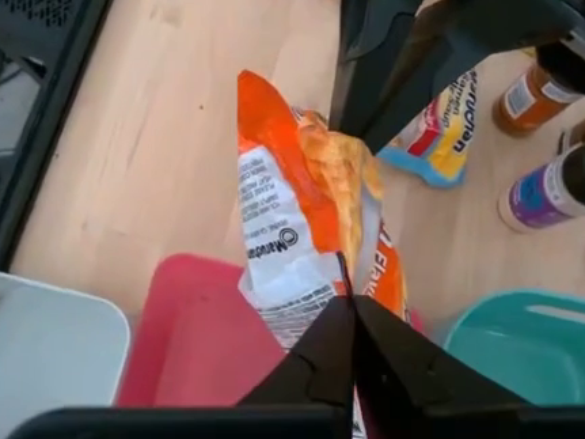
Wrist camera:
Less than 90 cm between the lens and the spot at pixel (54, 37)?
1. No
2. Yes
2. Yes
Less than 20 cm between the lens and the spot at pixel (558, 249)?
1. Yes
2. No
2. No
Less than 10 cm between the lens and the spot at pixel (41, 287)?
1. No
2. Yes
1. No
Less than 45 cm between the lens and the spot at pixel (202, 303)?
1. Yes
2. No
1. Yes
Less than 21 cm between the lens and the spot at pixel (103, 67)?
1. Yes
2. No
2. No
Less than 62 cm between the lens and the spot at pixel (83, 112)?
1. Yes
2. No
1. Yes
